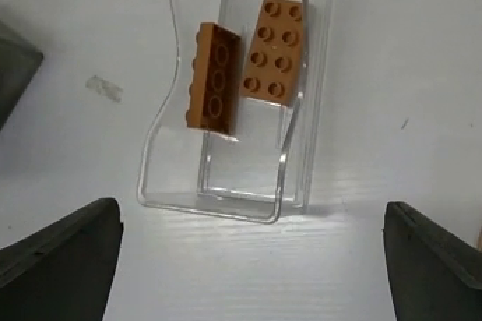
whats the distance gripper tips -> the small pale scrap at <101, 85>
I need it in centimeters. 26.4 centimeters.
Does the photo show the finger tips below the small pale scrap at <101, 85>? Yes.
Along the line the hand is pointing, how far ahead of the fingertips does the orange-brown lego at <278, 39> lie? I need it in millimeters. 179 millimeters ahead.
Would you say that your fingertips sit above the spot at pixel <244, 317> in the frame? Yes.
